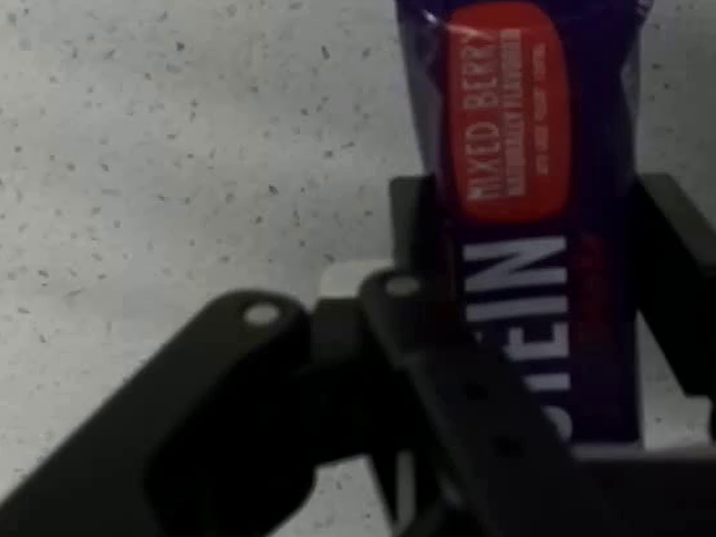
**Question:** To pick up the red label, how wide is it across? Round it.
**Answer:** 2cm

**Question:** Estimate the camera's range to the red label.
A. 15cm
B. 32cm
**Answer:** A

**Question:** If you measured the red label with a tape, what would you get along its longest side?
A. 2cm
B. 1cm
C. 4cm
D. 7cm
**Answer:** C

